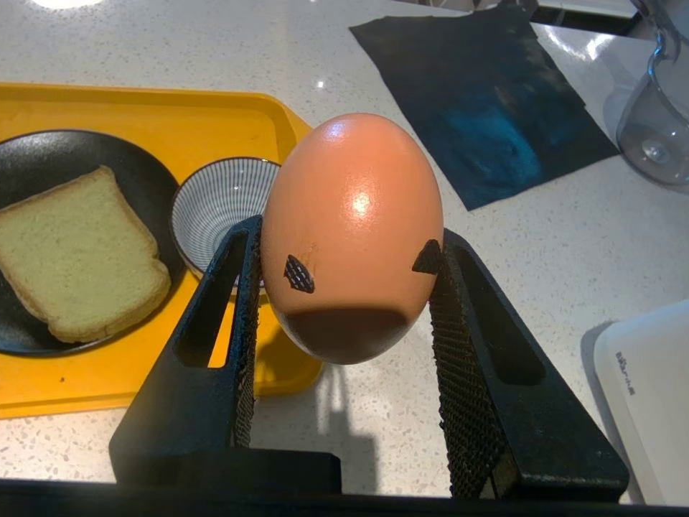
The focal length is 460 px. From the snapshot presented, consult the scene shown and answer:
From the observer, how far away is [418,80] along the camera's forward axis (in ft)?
1.882

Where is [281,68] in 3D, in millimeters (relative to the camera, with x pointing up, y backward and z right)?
(216, -524, -73)

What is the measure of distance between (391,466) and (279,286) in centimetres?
29.8

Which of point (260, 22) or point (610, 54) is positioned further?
point (610, 54)

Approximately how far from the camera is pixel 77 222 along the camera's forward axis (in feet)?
1.147

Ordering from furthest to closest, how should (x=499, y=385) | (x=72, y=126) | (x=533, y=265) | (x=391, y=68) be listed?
(x=391, y=68) > (x=533, y=265) > (x=72, y=126) > (x=499, y=385)

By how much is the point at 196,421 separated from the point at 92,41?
535 mm

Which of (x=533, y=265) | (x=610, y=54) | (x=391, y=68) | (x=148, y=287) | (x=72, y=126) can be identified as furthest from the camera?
(x=610, y=54)

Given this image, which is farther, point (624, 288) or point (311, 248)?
point (624, 288)

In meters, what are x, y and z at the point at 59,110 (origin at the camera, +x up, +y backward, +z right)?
(0.141, -0.416, -0.271)

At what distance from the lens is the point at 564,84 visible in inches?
25.39

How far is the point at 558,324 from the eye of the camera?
0.459m

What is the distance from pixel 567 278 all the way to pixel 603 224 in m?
0.098

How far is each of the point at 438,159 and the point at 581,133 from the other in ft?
0.713

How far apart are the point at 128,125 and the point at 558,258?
0.452 meters

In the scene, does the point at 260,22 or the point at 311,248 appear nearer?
the point at 311,248

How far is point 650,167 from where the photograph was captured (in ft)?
1.897

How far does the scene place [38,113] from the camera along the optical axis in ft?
1.342

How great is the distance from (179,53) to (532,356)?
1.704 feet

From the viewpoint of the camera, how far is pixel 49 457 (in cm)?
29.3

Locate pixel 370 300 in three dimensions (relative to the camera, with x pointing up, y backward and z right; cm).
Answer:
(-0.9, -10.1, 0.5)

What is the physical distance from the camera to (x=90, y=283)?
1.073 ft

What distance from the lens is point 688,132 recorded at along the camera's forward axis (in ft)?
1.661
